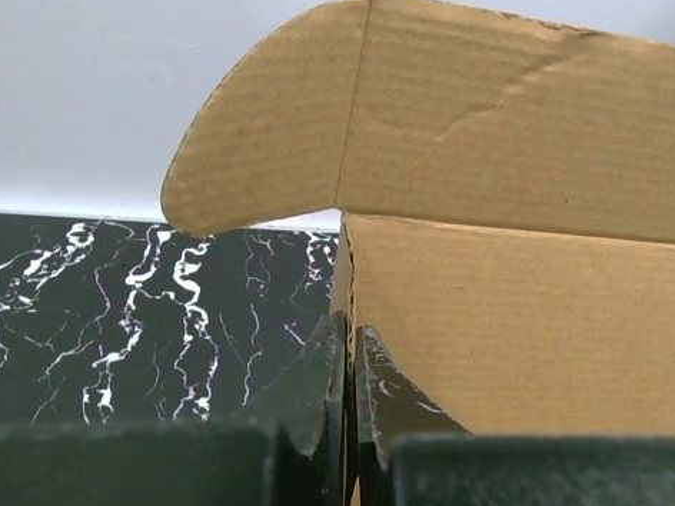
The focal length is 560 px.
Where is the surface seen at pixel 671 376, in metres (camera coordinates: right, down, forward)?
(0.119, 0.044, 0.191)

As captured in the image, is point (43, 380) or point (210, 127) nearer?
point (210, 127)

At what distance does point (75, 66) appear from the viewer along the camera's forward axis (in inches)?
20.21

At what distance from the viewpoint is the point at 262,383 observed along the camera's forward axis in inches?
16.32

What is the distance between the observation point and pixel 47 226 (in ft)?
1.796

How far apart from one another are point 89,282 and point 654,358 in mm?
440

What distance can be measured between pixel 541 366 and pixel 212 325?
32.5cm

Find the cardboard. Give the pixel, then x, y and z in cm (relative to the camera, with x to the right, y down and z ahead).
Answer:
(575, 332), at (8.0, 2.7, 18.4)

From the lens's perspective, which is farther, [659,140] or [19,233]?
[19,233]

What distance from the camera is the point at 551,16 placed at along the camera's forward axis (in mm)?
531

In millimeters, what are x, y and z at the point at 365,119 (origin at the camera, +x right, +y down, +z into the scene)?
(8, -37, 154)

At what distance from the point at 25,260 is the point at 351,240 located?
1.416 feet

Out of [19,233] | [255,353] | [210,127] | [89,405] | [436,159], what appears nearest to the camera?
[210,127]

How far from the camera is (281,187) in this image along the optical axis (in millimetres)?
158

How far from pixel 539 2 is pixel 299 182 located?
468 millimetres

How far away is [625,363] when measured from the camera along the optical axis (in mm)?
188

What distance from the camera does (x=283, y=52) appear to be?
0.139 meters

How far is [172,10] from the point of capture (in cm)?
49.5
